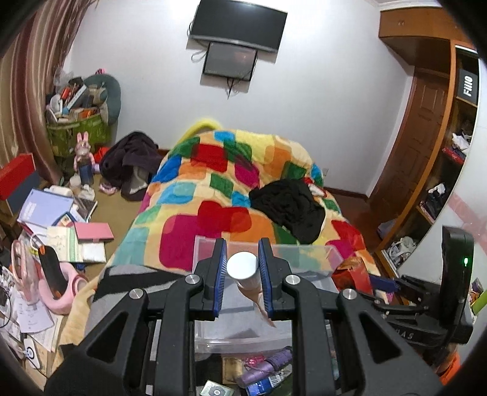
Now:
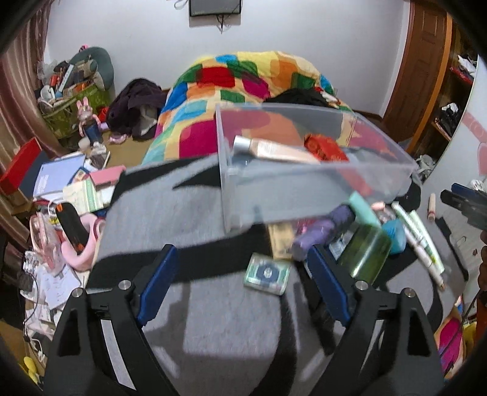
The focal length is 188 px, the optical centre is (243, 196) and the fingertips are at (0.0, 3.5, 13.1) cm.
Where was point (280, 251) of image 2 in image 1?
[228, 379]
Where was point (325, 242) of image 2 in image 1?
[265, 377]
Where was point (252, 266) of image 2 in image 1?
[206, 387]
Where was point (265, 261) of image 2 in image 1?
[216, 385]
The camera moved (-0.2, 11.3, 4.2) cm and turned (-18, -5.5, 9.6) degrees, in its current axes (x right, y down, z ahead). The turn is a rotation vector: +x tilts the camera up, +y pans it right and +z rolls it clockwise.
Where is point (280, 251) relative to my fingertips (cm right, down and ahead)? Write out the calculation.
Same point in image 1: (228, 379)
Lens distortion: too large to triangulate
Depth by eye ≈ 15.9 cm
Right of the camera ≈ 3.3 cm
Down from the camera ≈ 4.8 cm
From the fingertips = (right, down, depth) − fingertips = (3.3, 4.8, 15.9) − (0.0, 3.5, 13.1) = (3.3, 1.3, 2.8) cm
Between the fingers? no
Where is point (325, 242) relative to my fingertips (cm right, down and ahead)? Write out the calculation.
Same point in image 1: (265, 377)
Lens distortion: too large to triangulate
Depth by eye ≈ 15.4 cm
Right of the camera ≈ 7.4 cm
Down from the camera ≈ 4.1 cm
From the fingertips = (right, down, depth) − fingertips = (7.4, 4.1, 15.4) − (0.0, 3.5, 13.1) = (7.4, 0.6, 2.3) cm
Between the fingers? no
